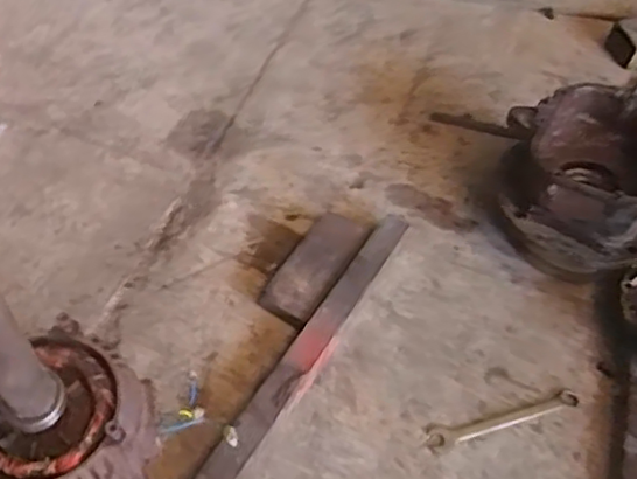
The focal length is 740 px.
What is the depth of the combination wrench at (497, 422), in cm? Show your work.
Edges: (424, 442), (579, 400)
Physical size across the view ~ 25.3 cm
Apparent size = sqrt((579 - 424)**2 + (442 - 400)**2) = 161 px
Distance from the camera = focal length * physical size / apparent size = 740 * 25.3 / 161 = 116.3 cm
